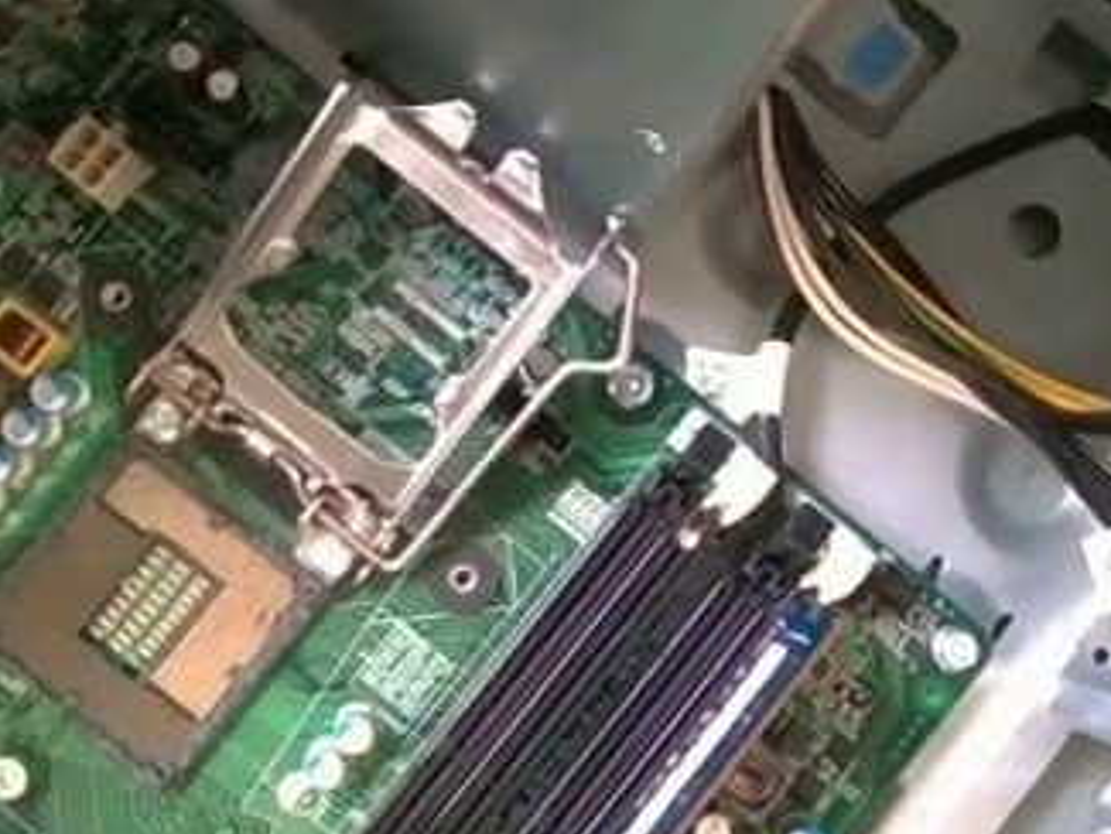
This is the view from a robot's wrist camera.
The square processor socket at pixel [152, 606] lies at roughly 8.8 in from the camera.
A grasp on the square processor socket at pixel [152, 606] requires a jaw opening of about 1.6 in.
